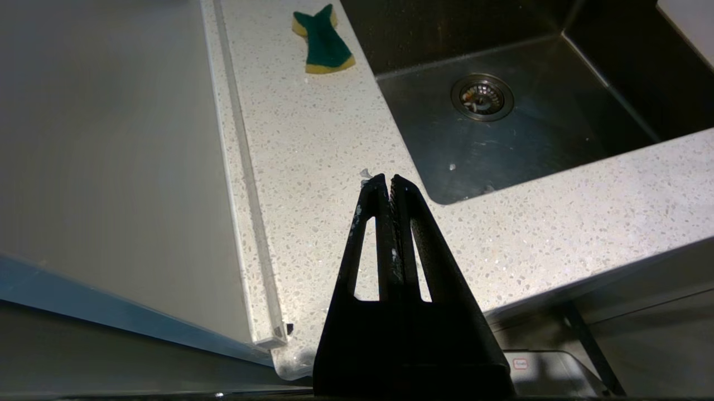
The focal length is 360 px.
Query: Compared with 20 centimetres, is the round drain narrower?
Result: yes
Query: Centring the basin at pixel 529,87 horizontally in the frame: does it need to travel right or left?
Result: left
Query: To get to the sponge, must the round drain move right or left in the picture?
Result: left
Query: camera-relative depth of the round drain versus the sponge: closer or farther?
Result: farther
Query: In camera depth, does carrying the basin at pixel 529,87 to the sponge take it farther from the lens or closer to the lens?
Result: closer
